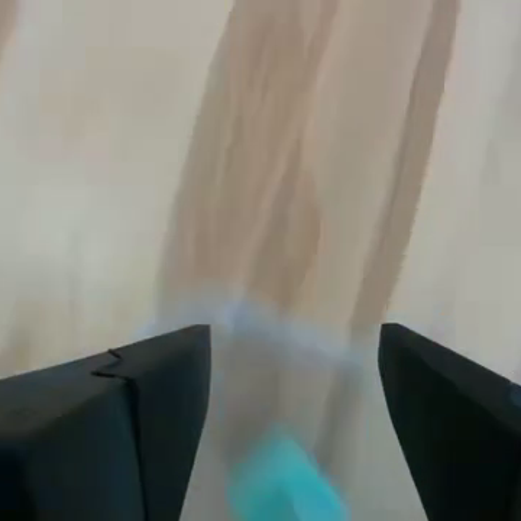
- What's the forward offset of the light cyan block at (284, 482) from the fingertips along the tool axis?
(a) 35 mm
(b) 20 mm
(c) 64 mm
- c
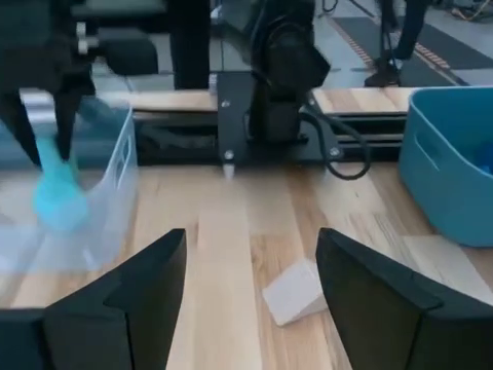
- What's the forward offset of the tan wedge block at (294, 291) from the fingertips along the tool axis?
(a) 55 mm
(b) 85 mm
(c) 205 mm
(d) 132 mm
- b
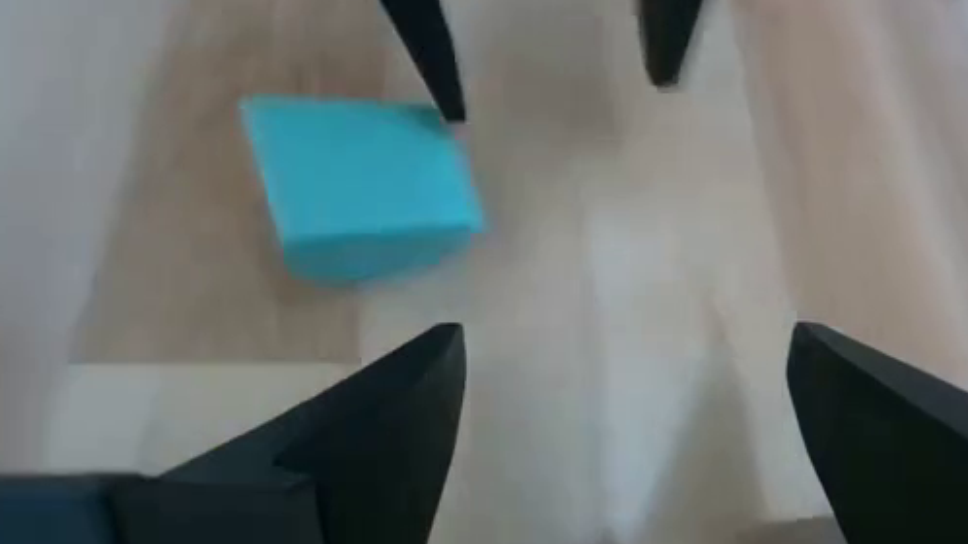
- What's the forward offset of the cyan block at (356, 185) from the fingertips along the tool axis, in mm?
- 7 mm
